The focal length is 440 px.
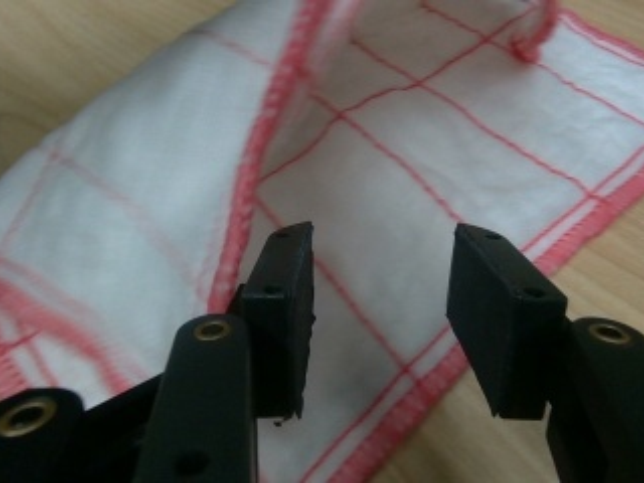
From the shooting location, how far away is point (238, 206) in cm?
13.2

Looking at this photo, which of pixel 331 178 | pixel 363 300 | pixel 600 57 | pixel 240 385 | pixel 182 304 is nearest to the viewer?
pixel 240 385

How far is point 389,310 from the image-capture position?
0.133 m

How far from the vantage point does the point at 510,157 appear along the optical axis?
163 millimetres

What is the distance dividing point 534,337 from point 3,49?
265mm

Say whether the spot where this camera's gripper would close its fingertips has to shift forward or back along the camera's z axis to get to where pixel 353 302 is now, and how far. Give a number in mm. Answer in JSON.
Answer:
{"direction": "forward", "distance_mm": 23}

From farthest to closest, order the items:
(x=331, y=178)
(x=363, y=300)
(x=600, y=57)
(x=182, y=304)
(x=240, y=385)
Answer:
1. (x=600, y=57)
2. (x=331, y=178)
3. (x=363, y=300)
4. (x=182, y=304)
5. (x=240, y=385)

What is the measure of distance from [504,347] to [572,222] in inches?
3.76

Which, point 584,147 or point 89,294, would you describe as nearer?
point 89,294

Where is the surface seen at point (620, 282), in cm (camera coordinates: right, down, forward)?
(9.5, 1.3, 13.4)

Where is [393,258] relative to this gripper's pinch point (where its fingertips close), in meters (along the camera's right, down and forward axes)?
(0.010, -0.001, 0.031)

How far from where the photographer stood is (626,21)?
0.207 meters

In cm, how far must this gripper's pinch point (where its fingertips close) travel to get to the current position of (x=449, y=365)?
3.8

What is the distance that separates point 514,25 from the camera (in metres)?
0.209

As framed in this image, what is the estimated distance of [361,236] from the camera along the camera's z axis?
5.83 inches

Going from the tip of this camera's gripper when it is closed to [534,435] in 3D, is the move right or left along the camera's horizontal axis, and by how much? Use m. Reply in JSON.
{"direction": "right", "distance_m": 0.042}

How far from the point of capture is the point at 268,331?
73mm

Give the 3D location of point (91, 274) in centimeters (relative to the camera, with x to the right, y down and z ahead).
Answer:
(-6.3, 0.9, 12.2)

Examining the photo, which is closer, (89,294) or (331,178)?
(89,294)

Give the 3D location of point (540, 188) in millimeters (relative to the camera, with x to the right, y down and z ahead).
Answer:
(79, -19, 154)

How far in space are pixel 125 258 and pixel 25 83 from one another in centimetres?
13.7

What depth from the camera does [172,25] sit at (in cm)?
22.2

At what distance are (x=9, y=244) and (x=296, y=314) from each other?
10.7 cm

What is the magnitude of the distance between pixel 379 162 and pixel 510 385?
0.106 metres

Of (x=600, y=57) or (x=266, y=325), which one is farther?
(x=600, y=57)

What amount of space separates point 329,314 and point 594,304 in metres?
0.082

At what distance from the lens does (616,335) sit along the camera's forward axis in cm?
6.6
